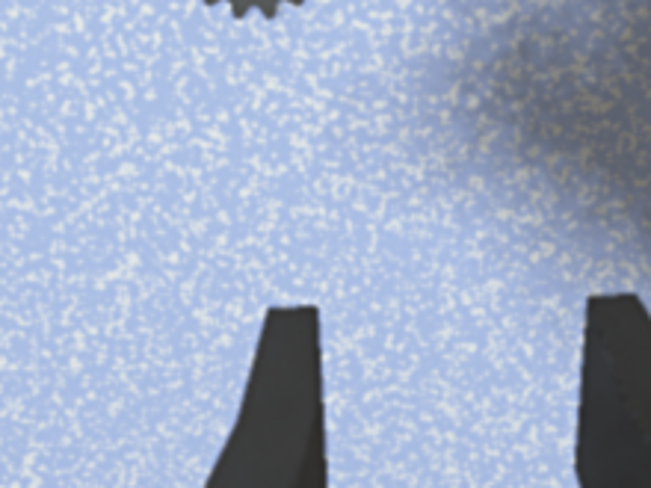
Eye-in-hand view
Need depth of the point at column 226, row 10 from the camera. [cm]
39.8
I'm trying to tell which is farther from the camera, the point at column 477, row 424 or the point at column 359, row 78.
point at column 477, row 424
Quick one: depth of the point at column 125, row 436? [cm]
47.7
Estimate the distance between the camera and the point at column 625, row 107. [cm]
41.5
